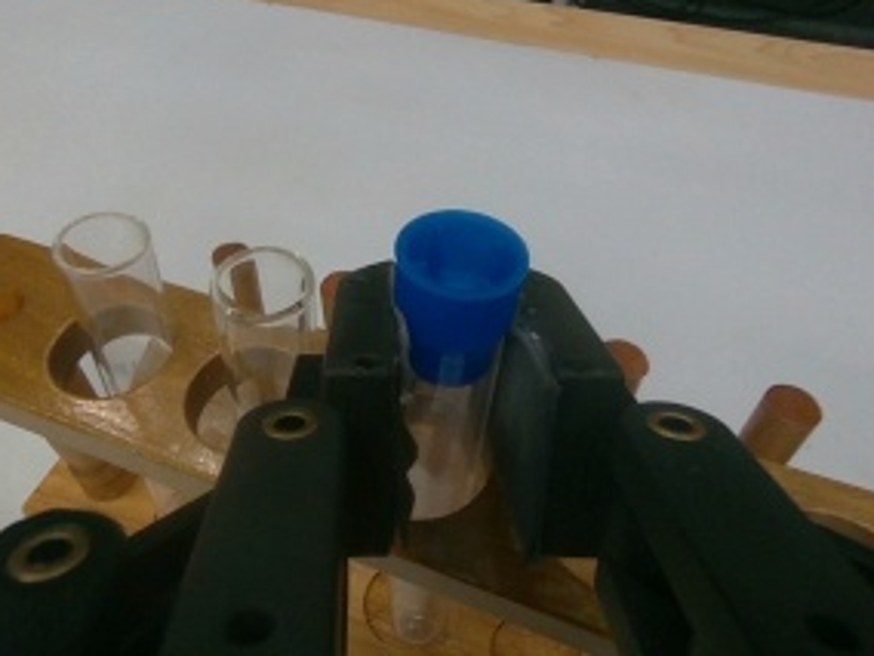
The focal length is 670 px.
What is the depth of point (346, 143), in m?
0.309
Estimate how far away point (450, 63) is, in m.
0.354
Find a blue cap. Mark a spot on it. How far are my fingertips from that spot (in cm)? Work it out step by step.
Where the fingertips would meet: pixel (430, 324), depth ~ 11.2 cm
Blue cap: pixel (463, 254), depth ~ 7.2 cm
Ahead = object depth - fingertip depth = 7.2 - 11.2 = -4.0 cm
Right of the fingertips ~ 0.0 cm
Down from the fingertips ~ -1.0 cm
Straight-line distance = sqrt(ahead**2 + right**2 + down**2) = sqrt((-4.0)**2 + 0.0**2 + (-1.0)**2) = 4.1 cm
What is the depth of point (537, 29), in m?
0.418
